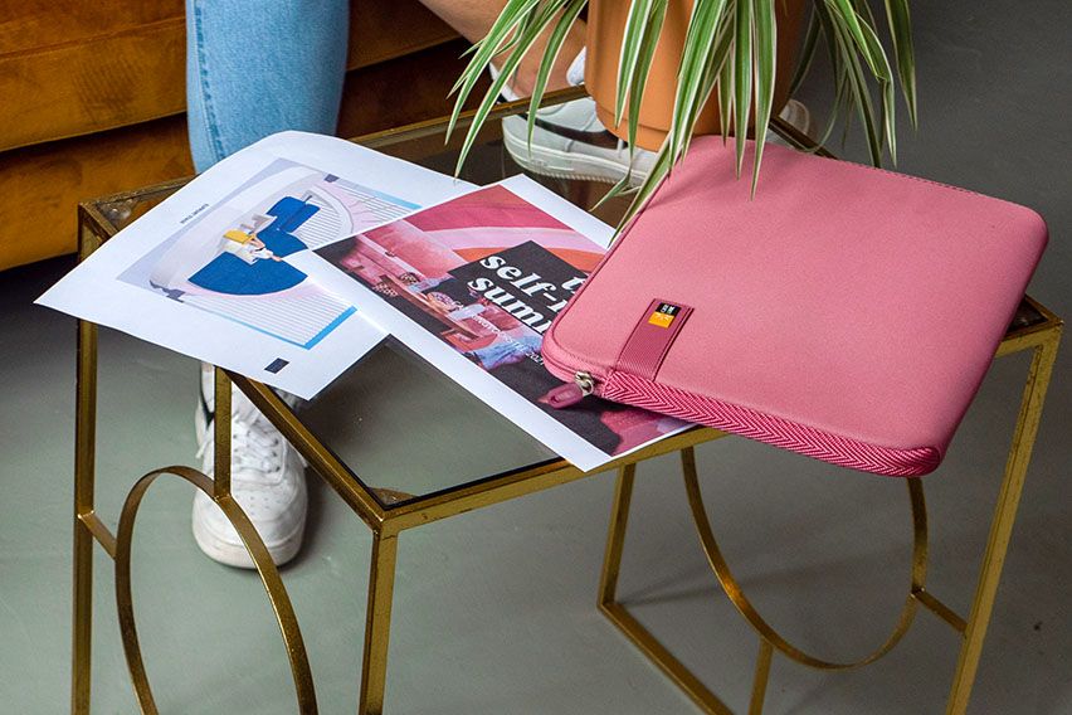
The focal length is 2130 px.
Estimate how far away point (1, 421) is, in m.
2.42
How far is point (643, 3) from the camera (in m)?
1.58
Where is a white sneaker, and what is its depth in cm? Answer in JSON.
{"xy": [593, 142], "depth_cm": 186.2}
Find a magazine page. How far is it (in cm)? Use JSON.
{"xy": [249, 257], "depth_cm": 166.5}
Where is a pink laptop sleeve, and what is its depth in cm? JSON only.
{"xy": [804, 307], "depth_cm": 155.6}
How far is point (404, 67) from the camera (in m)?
2.60
